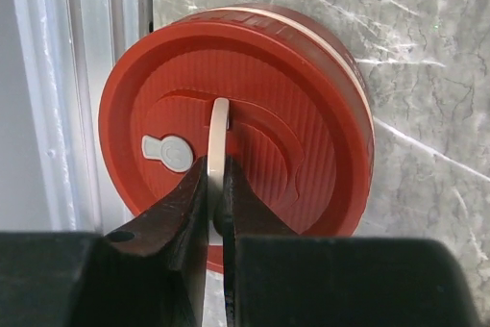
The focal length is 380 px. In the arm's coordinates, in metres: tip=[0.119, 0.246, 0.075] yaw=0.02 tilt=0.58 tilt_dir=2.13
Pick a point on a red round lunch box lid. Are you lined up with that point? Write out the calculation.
Red round lunch box lid: at (301, 141)
Spot straight below the gripper: (261, 110)
Error right in the picture ≈ 0.031 m
Error up in the picture ≈ 0.011 m (measured parallel to the ground, though from here the point appears below the landing spot)
Picture right, in the arm's axes = (cos(yaw), sin(yaw)) = (cos(0.02), sin(0.02)) = (1.000, 0.020)
Picture up, in the arm's axes = (-sin(yaw), cos(yaw)) = (-0.020, 1.000)
Move = error right × picture right + error up × picture up = 0.031 × (1.000, 0.020) + 0.011 × (-0.020, 1.000) = (0.031, 0.012) m
New position = tip + move = (0.119, 0.246) + (0.031, 0.012) = (0.150, 0.258) m
Length of the move = √(0.031² + 0.012²) = 0.033 m
Lined up (within 0.02 m)? 0.033 ≥ 0.02, so no
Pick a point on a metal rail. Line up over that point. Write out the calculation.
Metal rail: at (89, 36)
Spot straight below the gripper: (261, 110)
Error right in the picture ≈ -0.106 m
Error up in the picture ≈ 0.035 m
Picture right, in the arm's axes = (cos(yaw), sin(yaw)) = (cos(0.02), sin(0.02)) = (1.000, 0.020)
Picture up, in the arm's axes = (-sin(yaw), cos(yaw)) = (-0.020, 1.000)
Move = error right × picture right + error up × picture up = -0.106 × (1.000, 0.020) + 0.035 × (-0.020, 1.000) = (-0.107, 0.033) m
New position = tip + move = (0.119, 0.246) + (-0.107, 0.033) = (0.012, 0.279) m
Length of the move = √((-0.107)² + 0.033²) = 0.112 m
Lined up to begin with (within 0.02 m)? 0.112 ≥ 0.02, so no
